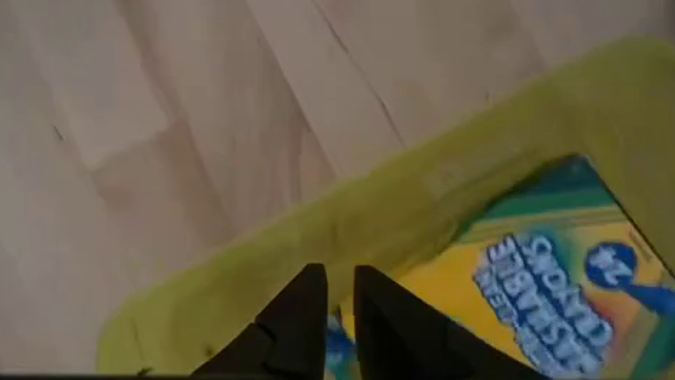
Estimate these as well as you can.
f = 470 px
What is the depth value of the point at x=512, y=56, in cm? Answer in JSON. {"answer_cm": 18.8}
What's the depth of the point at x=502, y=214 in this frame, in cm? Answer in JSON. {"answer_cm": 17.1}
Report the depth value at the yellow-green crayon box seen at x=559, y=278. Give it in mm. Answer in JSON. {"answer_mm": 164}
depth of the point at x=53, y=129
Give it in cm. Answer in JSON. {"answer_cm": 18.5}
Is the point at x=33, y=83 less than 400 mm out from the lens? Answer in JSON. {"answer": true}
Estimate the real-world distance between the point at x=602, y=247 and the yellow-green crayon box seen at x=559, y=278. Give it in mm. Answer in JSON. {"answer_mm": 19}
